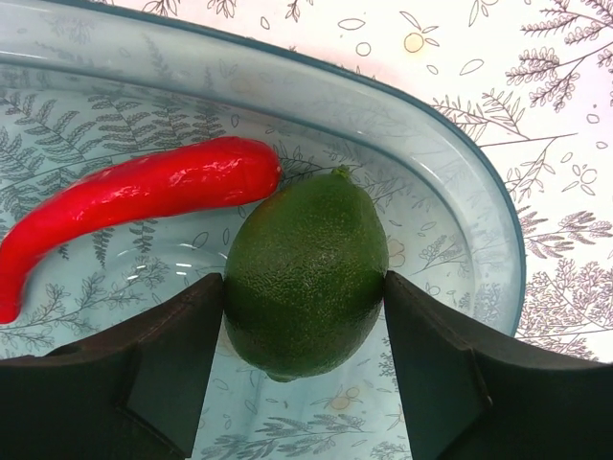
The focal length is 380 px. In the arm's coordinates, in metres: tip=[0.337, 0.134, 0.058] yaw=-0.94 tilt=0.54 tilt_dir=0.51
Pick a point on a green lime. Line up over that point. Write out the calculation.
Green lime: at (306, 273)
Spot straight below the gripper: (303, 282)
Gap right in the image ≈ 0.001 m
Gap up in the image ≈ 0.013 m
Image right, in the arm's axes = (cos(yaw), sin(yaw)) = (cos(-0.94), sin(-0.94)) = (0.590, -0.808)
Image up, in the arm's axes = (-sin(yaw), cos(yaw)) = (0.808, 0.590)
Move = gap right × image right + gap up × image up = 0.001 × (0.590, -0.808) + 0.013 × (0.808, 0.590) = (0.011, 0.007) m
Target = tip + move = (0.337, 0.134) + (0.011, 0.007) = (0.348, 0.141) m
Length of the move = √(0.011² + 0.007²) = 0.013 m
Lined up before moving (within 0.02 m)? 0.013 < 0.02, so yes
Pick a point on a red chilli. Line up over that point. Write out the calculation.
Red chilli: at (135, 196)
Spot straight below the gripper: (303, 282)
Gap right in the image ≈ -0.065 m
Gap up in the image ≈ 0.033 m
Image right, in the arm's axes = (cos(yaw), sin(yaw)) = (cos(-0.94), sin(-0.94)) = (0.590, -0.808)
Image up, in the arm's axes = (-sin(yaw), cos(yaw)) = (0.808, 0.590)
Move = gap right × image right + gap up × image up = -0.065 × (0.590, -0.808) + 0.033 × (0.808, 0.590) = (-0.012, 0.072) m
Target = tip + move = (0.337, 0.134) + (-0.012, 0.072) = (0.325, 0.206) m
Length of the move = √((-0.012)² + 0.072²) = 0.073 m
Lined up before moving (within 0.02 m)? 0.073 ≥ 0.02, so no
